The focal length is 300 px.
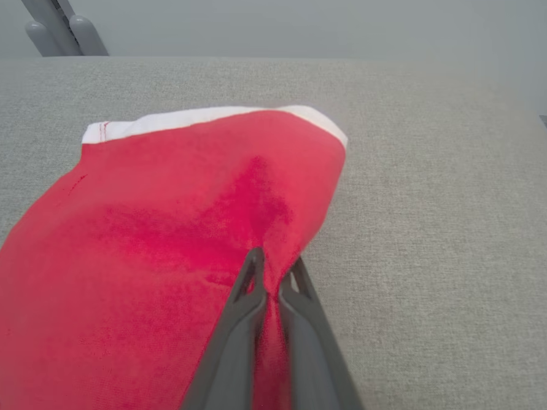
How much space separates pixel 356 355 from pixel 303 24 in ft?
1.679

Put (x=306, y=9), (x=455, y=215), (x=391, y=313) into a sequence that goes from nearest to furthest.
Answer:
(x=391, y=313) → (x=455, y=215) → (x=306, y=9)

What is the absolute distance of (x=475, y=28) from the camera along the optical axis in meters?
0.499

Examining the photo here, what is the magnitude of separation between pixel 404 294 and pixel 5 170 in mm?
271

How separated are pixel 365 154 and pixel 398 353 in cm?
13.5

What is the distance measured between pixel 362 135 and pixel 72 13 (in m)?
0.549

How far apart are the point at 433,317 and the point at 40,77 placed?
13.92 inches

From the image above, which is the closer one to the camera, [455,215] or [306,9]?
[455,215]

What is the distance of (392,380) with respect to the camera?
15.8cm

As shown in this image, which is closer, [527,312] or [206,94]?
[527,312]

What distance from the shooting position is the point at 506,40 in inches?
20.23

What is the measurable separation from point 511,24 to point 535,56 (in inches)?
3.93

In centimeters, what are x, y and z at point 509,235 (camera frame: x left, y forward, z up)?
(-16.0, 20.7, -2.1)

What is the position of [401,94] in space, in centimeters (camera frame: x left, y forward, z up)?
(-11.5, 27.3, 9.9)

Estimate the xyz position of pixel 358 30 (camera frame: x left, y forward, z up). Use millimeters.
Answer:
(-143, 511, 294)

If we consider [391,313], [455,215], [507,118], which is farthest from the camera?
[507,118]

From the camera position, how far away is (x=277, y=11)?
486 mm

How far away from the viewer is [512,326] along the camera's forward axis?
0.176 m

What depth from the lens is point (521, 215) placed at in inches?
8.52

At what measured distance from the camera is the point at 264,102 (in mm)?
250

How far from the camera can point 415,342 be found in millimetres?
167

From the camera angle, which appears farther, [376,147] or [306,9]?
[306,9]

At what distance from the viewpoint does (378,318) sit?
0.560 ft
